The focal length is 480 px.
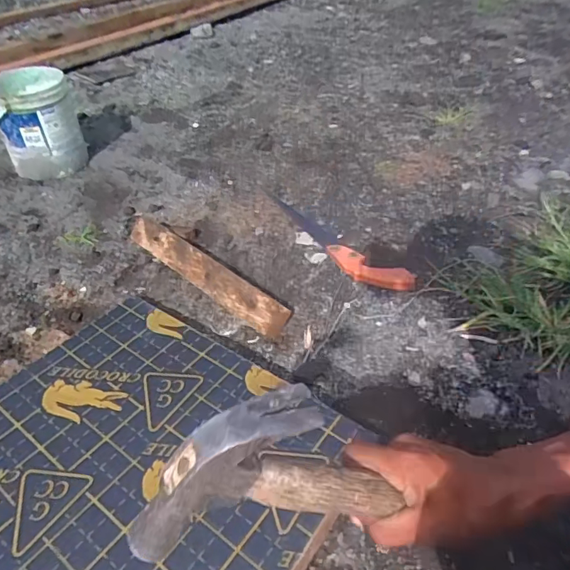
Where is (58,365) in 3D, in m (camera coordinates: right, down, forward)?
(-0.315, 0.111, 0.679)

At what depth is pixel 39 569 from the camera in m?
0.479

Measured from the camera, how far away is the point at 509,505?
35.9cm

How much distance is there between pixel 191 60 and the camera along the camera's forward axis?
184.1 centimetres

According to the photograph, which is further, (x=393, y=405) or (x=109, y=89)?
(x=109, y=89)

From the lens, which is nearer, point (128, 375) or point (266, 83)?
point (128, 375)

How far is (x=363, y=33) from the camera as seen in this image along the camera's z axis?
89.27 inches

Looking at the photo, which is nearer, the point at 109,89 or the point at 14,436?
the point at 14,436

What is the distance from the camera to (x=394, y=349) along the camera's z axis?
74.2cm

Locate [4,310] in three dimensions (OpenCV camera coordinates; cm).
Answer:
(-47.2, 4.2, 81.7)

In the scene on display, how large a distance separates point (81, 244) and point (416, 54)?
1687 mm

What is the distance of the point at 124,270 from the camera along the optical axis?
89.3 centimetres

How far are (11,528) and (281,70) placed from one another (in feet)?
5.498

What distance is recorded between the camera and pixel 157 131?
1.338 m

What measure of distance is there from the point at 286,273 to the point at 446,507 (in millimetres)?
565

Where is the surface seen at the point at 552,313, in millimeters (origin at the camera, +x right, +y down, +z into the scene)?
(432, 45, 781)

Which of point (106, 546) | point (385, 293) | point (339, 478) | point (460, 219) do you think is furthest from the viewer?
point (460, 219)

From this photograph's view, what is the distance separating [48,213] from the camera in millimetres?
1043

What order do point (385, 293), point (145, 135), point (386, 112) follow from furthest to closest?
point (386, 112)
point (145, 135)
point (385, 293)

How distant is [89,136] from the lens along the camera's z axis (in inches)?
51.52

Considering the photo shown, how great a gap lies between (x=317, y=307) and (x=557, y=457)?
477 mm

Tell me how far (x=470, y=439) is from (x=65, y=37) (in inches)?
78.62

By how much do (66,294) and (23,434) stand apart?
30.3 cm
